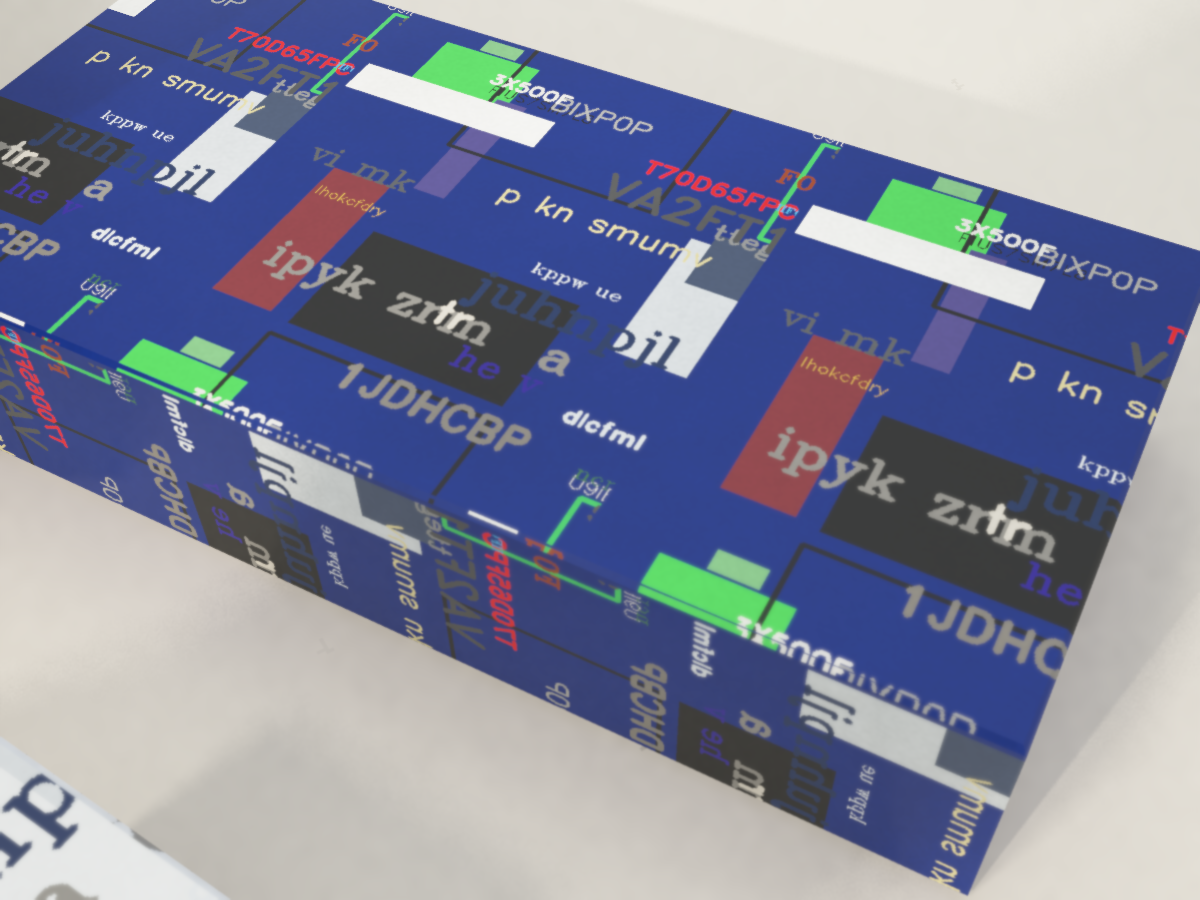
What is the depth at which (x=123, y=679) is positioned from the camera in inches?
8.30

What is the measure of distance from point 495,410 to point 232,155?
0.228ft

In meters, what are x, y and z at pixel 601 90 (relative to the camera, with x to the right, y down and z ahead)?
(0.000, -0.059, 0.239)

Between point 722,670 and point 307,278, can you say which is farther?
point 307,278

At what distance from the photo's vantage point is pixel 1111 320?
0.665 ft

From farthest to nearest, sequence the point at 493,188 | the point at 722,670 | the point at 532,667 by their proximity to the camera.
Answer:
the point at 493,188 → the point at 532,667 → the point at 722,670

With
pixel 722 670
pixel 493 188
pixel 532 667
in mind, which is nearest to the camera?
pixel 722 670

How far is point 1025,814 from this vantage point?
0.641 feet

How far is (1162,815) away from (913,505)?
57 mm

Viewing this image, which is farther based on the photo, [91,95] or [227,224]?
[91,95]

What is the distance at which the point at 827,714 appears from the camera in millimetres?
173

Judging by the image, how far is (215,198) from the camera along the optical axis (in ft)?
0.729

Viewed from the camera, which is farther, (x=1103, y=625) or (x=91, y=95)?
(x=91, y=95)

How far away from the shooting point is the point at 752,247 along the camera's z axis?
213mm

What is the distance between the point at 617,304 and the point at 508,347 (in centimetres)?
1.7

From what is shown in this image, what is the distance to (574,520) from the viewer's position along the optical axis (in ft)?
0.594

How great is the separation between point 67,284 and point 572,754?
3.87 inches

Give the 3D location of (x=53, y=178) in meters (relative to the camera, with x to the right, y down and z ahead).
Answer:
(-0.084, -0.042, 0.226)

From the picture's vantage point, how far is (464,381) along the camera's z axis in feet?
0.645

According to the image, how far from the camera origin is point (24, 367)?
0.213 m

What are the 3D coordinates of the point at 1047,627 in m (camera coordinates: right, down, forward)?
(0.052, 0.021, 0.170)

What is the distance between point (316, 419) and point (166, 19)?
10.1 cm

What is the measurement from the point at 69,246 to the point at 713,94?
0.456ft
